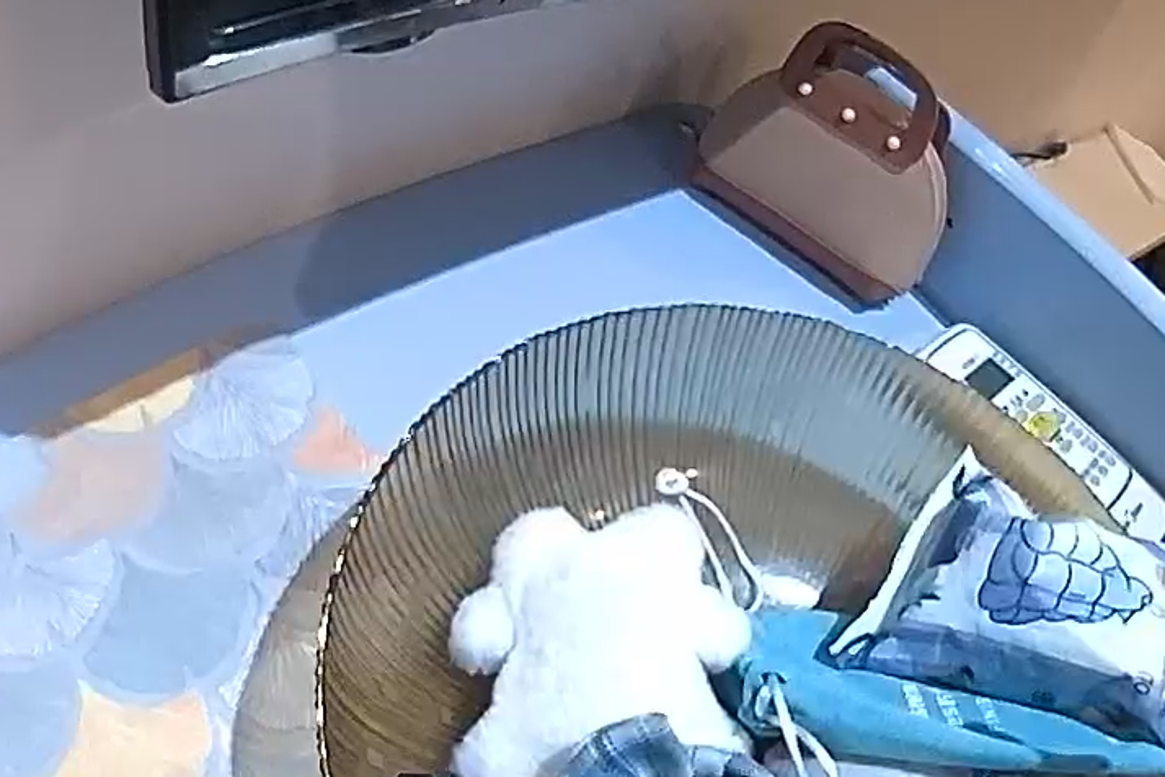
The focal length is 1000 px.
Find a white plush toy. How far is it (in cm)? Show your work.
Position in the image: (598, 627)
Endpoints: (456, 662), (746, 649)
Size in pixels = √((746 − 456)² + (662 − 649)²) = 290 px
Physical size ≈ 8.1 cm
Depth = focal length × physical size ÷ size in pixels = 1000 × 8.1 ÷ 290 = 27.9 cm
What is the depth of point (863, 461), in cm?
37.3
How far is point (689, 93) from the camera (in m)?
0.495
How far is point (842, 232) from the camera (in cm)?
43.0
